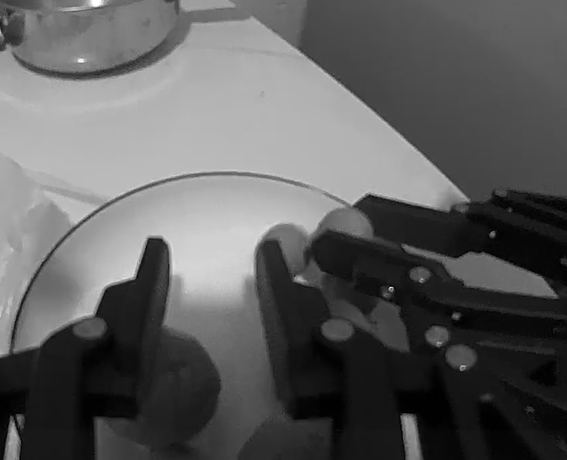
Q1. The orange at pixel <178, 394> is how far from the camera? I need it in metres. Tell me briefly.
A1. About 0.119 m.

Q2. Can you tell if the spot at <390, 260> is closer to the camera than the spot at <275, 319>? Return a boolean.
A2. False

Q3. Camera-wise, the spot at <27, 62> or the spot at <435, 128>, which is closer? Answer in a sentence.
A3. The spot at <27, 62> is closer to the camera.

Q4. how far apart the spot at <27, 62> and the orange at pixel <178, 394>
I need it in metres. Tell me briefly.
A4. Around 0.270 m.

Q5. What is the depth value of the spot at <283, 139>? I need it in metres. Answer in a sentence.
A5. That's 0.269 m.

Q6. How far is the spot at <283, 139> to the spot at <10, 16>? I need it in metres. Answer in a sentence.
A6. My estimate is 0.215 m.

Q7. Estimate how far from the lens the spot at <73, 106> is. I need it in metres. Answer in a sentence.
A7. It's roughly 0.244 m from the lens.

